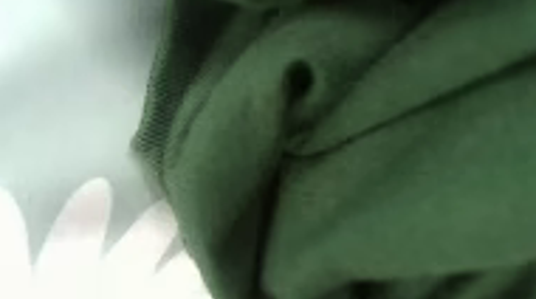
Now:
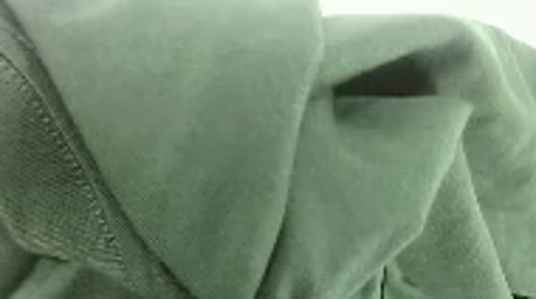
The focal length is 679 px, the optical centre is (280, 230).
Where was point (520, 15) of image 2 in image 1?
out of view
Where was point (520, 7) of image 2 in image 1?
out of view
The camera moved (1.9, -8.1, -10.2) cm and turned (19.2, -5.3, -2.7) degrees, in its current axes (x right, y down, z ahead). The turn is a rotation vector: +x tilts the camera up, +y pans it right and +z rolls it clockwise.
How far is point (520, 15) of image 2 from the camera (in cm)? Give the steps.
Match in image 1: out of view, so can't triangulate
Estimated depth ≈ 27.5 cm
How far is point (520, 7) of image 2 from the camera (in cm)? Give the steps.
Match in image 1: out of view, so can't triangulate
Estimated depth ≈ 27.4 cm
